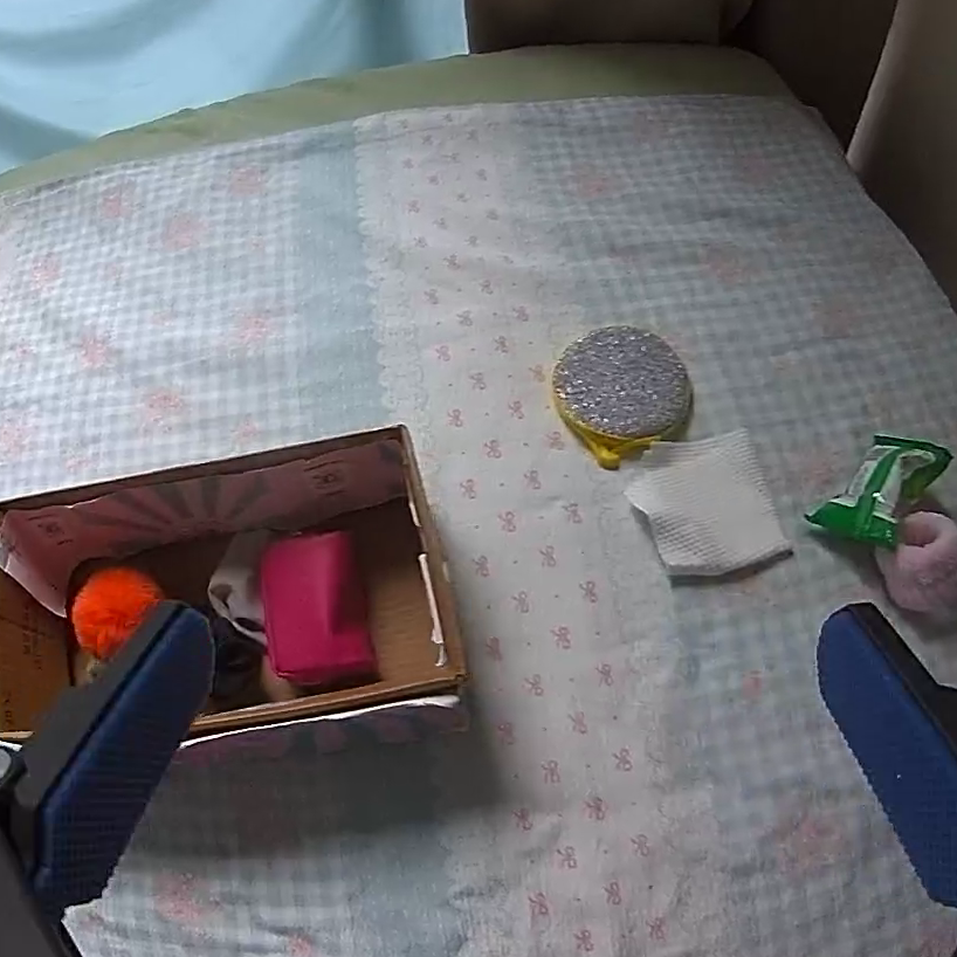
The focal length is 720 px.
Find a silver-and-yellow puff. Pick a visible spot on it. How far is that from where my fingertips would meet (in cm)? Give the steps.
Where the fingertips would meet: pixel (509, 602), depth ~ 12.9 cm
Silver-and-yellow puff: pixel (622, 384), depth ~ 55.8 cm
Forward = object depth - fingertip depth = 55.8 - 12.9 = 42.9 cm
Right of the fingertips ~ 9.2 cm
Down from the fingertips ~ -5.1 cm
Distance = sqrt(forward**2 + right**2 + down**2) = sqrt(42.9**2 + 9.2**2 + (-5.1)**2) = 44.2 cm
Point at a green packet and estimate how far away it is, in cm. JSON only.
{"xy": [881, 490], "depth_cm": 46.1}
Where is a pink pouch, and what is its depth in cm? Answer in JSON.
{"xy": [311, 606], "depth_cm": 44.6}
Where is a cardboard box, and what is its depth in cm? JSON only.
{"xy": [446, 639], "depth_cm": 39.1}
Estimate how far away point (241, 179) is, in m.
0.703
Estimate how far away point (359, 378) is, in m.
0.581
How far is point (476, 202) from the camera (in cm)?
67.2
